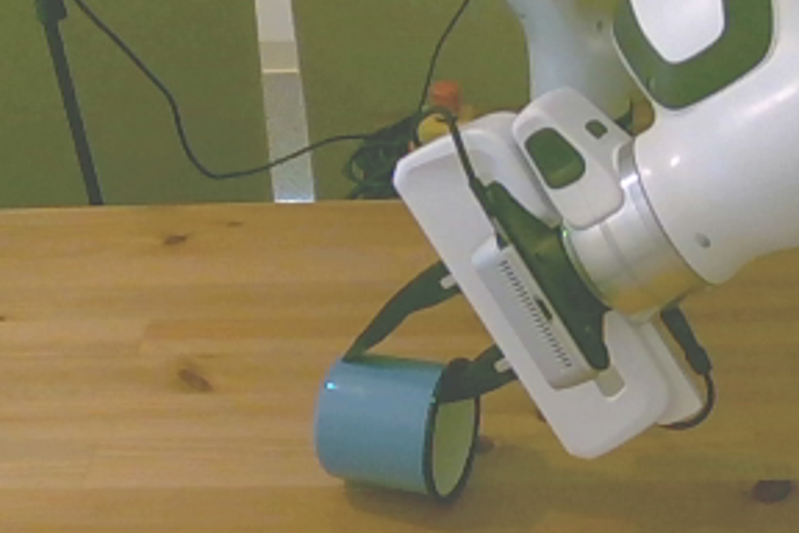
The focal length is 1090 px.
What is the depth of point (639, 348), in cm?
57.5
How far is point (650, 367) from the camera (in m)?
0.576
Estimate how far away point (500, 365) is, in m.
0.617
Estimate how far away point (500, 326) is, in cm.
60.1
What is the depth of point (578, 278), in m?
0.564
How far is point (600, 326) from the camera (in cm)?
57.9
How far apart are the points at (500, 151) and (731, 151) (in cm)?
11.7
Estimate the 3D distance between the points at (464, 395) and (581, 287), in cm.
11.0
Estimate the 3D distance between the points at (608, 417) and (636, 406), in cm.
1.7
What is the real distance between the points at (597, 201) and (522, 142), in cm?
4.8
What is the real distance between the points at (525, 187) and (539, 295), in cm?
6.3
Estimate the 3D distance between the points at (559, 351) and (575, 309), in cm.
2.6
